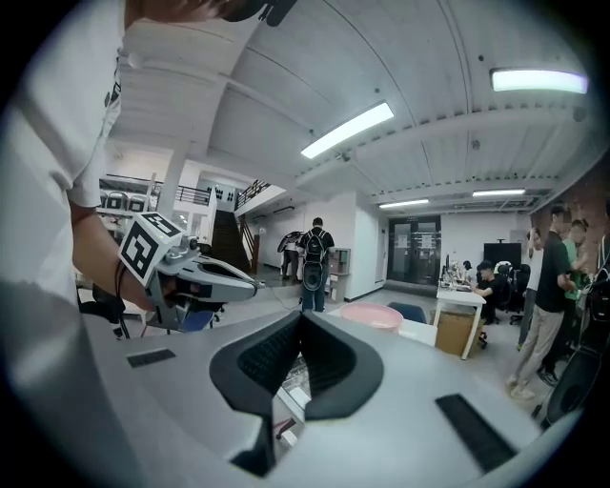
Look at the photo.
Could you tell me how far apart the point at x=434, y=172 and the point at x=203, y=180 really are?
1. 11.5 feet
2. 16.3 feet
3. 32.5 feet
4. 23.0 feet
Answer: 3. 32.5 feet
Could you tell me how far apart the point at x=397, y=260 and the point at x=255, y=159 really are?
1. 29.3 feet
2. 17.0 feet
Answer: 2. 17.0 feet
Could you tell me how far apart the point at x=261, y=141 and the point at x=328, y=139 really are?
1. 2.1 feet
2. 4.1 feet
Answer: 2. 4.1 feet
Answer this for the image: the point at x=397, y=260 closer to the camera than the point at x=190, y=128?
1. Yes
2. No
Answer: 2. No
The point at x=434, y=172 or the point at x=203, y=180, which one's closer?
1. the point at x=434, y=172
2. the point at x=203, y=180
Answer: 1. the point at x=434, y=172
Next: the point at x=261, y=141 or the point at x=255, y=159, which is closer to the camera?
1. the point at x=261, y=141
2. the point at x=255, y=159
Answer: 1. the point at x=261, y=141
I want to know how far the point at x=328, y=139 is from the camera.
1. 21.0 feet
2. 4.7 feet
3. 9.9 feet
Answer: 2. 4.7 feet
